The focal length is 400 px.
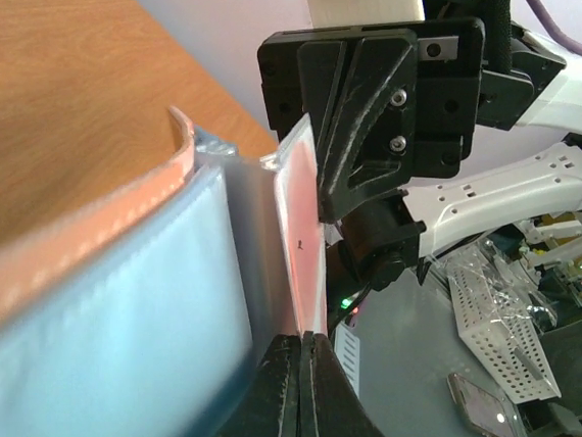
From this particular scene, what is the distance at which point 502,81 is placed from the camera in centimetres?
23.7

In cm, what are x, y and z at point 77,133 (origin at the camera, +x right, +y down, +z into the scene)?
(-19.4, -7.7, 36.2)

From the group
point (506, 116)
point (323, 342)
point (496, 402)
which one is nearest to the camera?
point (323, 342)

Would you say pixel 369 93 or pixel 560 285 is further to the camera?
pixel 560 285

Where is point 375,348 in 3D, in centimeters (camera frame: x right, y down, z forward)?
(10.9, 16.9, 51.7)

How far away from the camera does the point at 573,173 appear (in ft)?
1.279

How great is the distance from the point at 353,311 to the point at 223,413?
1.483 ft

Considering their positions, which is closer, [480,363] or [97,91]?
[97,91]

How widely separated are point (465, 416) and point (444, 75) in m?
0.547

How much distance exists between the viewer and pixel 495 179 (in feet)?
1.347

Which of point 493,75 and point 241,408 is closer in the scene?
point 241,408

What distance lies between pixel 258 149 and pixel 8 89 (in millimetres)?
333

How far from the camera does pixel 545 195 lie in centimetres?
39.3

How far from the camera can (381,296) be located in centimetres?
61.6

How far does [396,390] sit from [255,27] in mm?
565

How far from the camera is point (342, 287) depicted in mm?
443

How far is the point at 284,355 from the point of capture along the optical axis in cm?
8.1

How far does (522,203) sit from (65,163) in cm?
42.8

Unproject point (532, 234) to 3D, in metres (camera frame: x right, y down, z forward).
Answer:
(0.743, 0.049, 1.210)

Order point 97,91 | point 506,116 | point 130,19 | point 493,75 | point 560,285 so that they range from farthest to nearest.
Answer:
1. point 560,285
2. point 130,19
3. point 97,91
4. point 506,116
5. point 493,75

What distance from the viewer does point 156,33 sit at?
1.936 ft

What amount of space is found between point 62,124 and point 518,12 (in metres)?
0.562

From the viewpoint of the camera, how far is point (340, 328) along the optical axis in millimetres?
484
